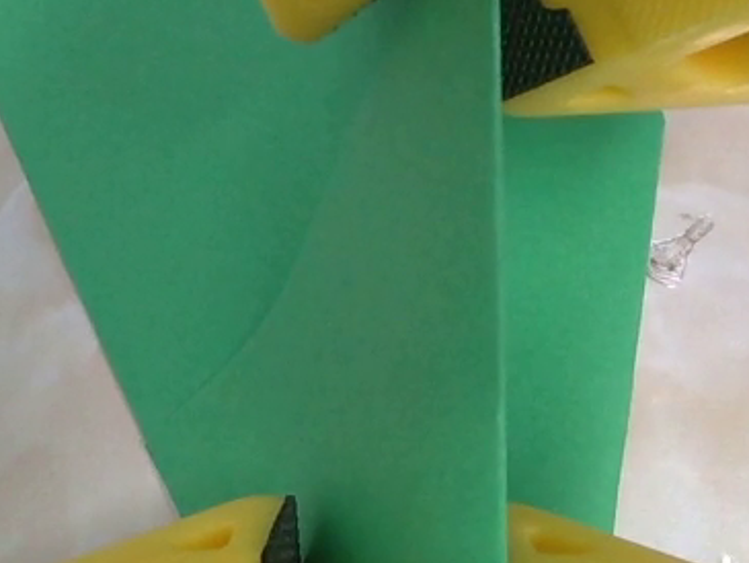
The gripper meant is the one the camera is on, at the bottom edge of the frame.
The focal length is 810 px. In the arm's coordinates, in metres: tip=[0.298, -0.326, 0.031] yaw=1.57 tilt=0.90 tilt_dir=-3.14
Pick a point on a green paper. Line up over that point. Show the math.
Green paper: at (579, 175)
Spot straight below the gripper: (383, 540)
Gap right in the image ~ 0.031 m
Gap up in the image ~ 0.056 m
Image right, in the arm's axes = (cos(yaw), sin(yaw)) = (cos(1.57), sin(1.57)) = (0.001, 1.000)
Image up, in the arm's axes = (-sin(yaw), cos(yaw)) = (-1.000, 0.001)
Move = gap right * image right + gap up * image up = 0.031 * (0.001, 1.000) + 0.056 * (-1.000, 0.001) = (-0.056, 0.031) m
Goal = tip + move = (0.298, -0.326) + (-0.056, 0.031) = (0.242, -0.295) m
Length of the move = sqrt((-0.056)**2 + 0.031**2) = 0.064 m
Lined up before the move (within 0.02 m)? 0.064 >= 0.02, so no
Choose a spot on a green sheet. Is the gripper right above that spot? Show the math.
Green sheet: at (273, 216)
Spot straight below the gripper: (383, 540)
Gap right in the image ~ -0.016 m
Gap up in the image ~ 0.044 m
Image right, in the arm's axes = (cos(yaw), sin(yaw)) = (cos(1.57), sin(1.57)) = (0.001, 1.000)
Image up, in the arm's axes = (-sin(yaw), cos(yaw)) = (-1.000, 0.001)
Move = gap right * image right + gap up * image up = -0.016 * (0.001, 1.000) + 0.044 * (-1.000, 0.001) = (-0.044, -0.016) m
Goal = tip + move = (0.298, -0.326) + (-0.044, -0.016) = (0.254, -0.342) m
Length of the move = sqrt((-0.044)**2 + (-0.016)**2) = 0.047 m
Lined up (within 0.02 m)? 0.047 >= 0.02, so no
